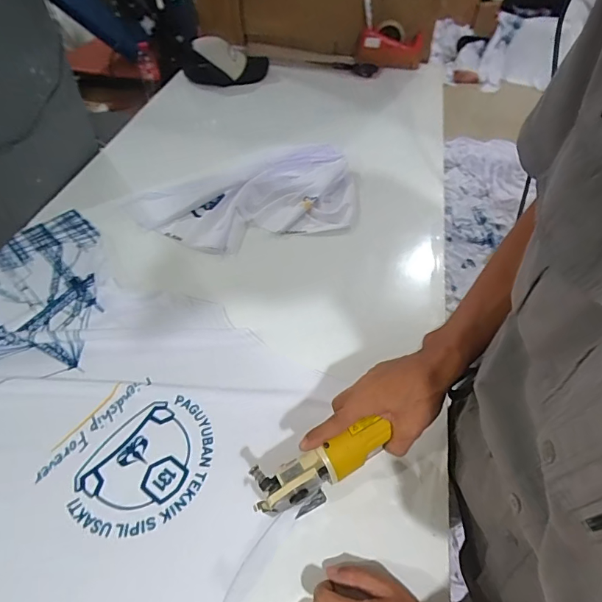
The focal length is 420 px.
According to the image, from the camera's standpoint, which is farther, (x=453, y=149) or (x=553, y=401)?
(x=453, y=149)

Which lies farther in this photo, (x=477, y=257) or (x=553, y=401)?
(x=477, y=257)

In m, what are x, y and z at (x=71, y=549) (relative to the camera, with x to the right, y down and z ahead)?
(-0.249, 0.270, 0.459)

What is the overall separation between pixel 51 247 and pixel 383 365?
650mm

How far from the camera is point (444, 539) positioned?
0.478m

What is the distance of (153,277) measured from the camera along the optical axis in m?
0.716

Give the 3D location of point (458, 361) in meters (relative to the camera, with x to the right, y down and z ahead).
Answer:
(0.161, 0.062, 0.433)

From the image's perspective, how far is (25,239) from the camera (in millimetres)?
792

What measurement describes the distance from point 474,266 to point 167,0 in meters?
1.662

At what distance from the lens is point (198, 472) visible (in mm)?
515

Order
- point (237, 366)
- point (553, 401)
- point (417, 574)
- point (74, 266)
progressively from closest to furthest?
point (553, 401)
point (417, 574)
point (237, 366)
point (74, 266)

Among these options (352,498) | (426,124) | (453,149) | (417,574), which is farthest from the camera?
(453,149)

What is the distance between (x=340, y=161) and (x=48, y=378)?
0.683 m

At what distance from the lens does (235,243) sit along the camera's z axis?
776mm

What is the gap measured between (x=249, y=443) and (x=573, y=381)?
0.384 m

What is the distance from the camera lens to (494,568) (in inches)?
16.77

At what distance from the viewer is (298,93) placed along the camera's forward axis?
1.269m

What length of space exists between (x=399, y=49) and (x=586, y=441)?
130.8cm

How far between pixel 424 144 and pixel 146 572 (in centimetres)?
125.3

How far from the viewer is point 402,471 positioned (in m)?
0.522

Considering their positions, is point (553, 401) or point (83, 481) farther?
point (83, 481)

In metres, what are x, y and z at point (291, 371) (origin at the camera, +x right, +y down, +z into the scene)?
(-0.013, 0.102, 0.612)

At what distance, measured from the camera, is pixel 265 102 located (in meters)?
1.259
